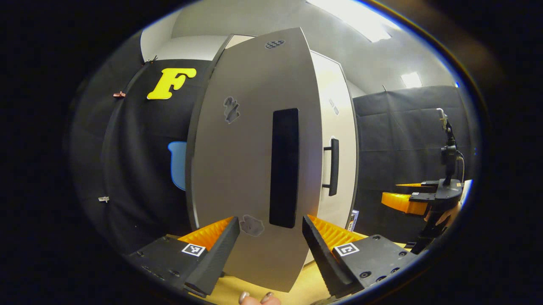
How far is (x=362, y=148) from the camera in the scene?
1079 millimetres

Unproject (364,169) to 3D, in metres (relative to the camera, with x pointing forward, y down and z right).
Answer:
(1.034, 0.154, 0.867)

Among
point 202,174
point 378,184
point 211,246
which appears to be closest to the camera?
point 211,246

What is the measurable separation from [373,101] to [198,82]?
1.498m

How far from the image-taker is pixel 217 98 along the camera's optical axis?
0.247 m

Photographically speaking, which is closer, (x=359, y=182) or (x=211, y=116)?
(x=211, y=116)

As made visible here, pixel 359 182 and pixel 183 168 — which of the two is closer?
pixel 183 168

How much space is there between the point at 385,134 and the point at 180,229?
174.4cm

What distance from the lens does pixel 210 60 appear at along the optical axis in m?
0.678

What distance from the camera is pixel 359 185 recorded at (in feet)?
3.469

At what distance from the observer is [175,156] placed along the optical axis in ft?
1.965

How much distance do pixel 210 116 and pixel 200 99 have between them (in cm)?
7.7

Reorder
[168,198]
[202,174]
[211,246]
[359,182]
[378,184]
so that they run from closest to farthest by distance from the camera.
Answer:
[211,246]
[202,174]
[168,198]
[378,184]
[359,182]

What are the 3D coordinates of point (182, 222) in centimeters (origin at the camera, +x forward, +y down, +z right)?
(58.8, 45.8, -52.6)

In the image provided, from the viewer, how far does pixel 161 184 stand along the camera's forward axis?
0.547m

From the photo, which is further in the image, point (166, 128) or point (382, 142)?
point (382, 142)

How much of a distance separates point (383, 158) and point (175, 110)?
156.8 cm

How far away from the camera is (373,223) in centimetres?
81.0

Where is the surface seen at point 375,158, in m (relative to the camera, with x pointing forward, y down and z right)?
(0.950, 0.032, 0.929)

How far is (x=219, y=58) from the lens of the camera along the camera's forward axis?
27.9 cm

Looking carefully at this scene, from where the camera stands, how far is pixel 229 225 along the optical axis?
0.116 m

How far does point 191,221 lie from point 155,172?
0.516 metres

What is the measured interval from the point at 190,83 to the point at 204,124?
0.673 metres
